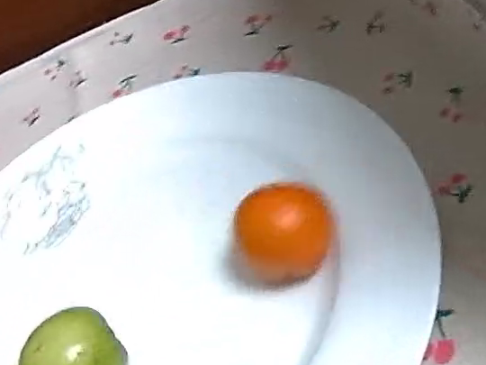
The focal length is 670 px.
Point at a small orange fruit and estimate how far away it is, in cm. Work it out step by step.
Location: (283, 232)
Edge pixels: (231, 235), (337, 235)
Size in the image = 337 - 231 = 106 px
True size: about 2.9 cm
Distance from the camera = focal length * true size / size in the image = 670 * 2.9 / 106 = 18.3 cm
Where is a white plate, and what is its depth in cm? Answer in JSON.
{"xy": [175, 148], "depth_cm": 22.4}
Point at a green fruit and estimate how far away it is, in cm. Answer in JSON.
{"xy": [70, 360], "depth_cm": 16.6}
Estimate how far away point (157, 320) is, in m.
0.192
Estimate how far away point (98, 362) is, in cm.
16.9
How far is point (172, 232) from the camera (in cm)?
21.8
